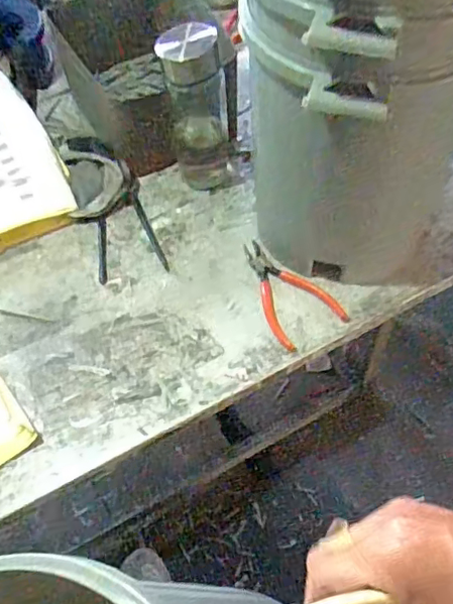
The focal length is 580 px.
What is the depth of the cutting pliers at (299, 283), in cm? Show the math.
Edges: (244, 245), (348, 322)
Actual size parallel to the image plane ≈ 14.7 cm
Size in pixels = √((348 − 244)² + (322 − 245)²) = 129 px
Distance from the camera = focal length × actual size ÷ size in pixels = 580 × 14.7 ÷ 129 = 66.1 cm
